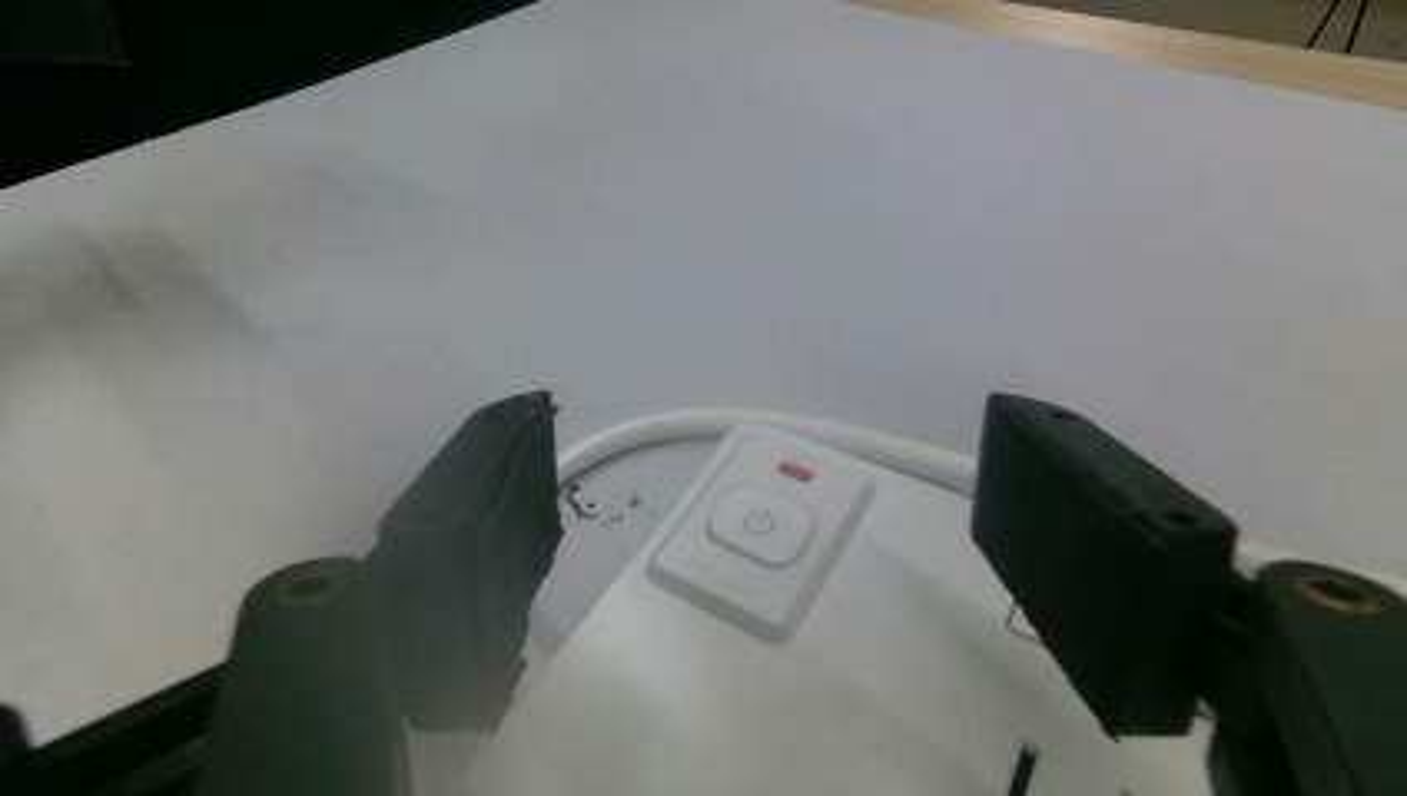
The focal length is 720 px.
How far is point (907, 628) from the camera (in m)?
0.116
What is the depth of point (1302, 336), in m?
0.187
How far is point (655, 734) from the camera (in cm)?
10.9
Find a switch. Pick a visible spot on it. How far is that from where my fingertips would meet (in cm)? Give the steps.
Where the fingertips would meet: pixel (759, 439), depth ~ 11.2 cm
Switch: pixel (761, 529), depth ~ 13.1 cm
Ahead = object depth - fingertip depth = 13.1 - 11.2 = 1.9 cm
Right of the fingertips ~ 0.2 cm
Down from the fingertips ~ 1.7 cm
Distance = sqrt(ahead**2 + right**2 + down**2) = sqrt(1.9**2 + 0.2**2 + 1.7**2) = 2.6 cm
